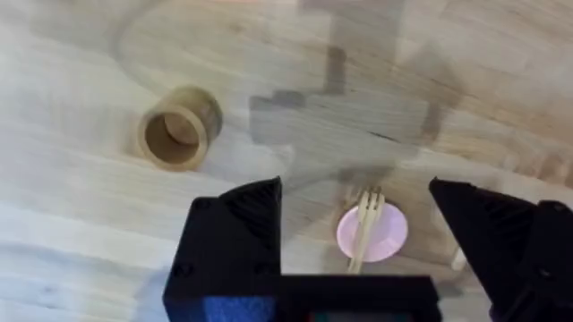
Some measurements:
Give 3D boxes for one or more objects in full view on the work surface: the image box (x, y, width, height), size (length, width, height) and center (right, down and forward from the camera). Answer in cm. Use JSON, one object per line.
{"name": "brown wooden cup", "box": [138, 87, 85, 84], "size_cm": [6.1, 5.5, 5.8], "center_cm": [-9.2, -3.1, 29.3]}

